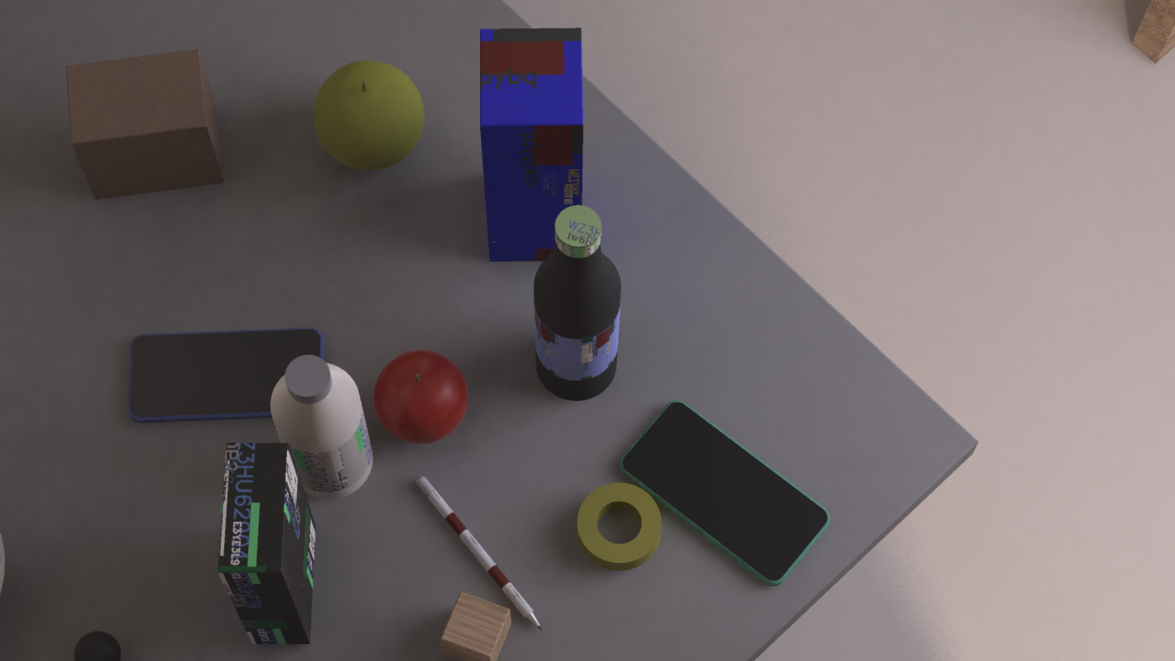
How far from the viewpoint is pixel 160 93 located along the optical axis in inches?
63.88

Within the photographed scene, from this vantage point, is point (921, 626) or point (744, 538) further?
point (921, 626)

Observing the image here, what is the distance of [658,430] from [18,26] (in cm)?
60.9

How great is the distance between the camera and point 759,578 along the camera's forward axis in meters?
1.570

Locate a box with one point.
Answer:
(530, 136)

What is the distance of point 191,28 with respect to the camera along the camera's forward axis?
1.750 m

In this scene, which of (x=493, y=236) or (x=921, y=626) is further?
(x=921, y=626)

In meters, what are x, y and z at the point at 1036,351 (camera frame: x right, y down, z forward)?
(0.508, 0.024, 2.500)

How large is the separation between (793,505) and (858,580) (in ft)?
2.718

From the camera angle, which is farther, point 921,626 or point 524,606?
point 921,626

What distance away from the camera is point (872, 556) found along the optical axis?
94.55 inches

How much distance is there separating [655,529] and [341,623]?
23.1 centimetres

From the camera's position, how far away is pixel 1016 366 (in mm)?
2492

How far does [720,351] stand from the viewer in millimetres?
1644

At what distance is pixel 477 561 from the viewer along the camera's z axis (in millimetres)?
1577

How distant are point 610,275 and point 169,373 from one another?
13.97 inches

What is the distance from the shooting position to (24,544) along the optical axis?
157.9 cm

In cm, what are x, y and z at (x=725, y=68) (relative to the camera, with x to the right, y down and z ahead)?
(16.5, -31.4, 264.3)
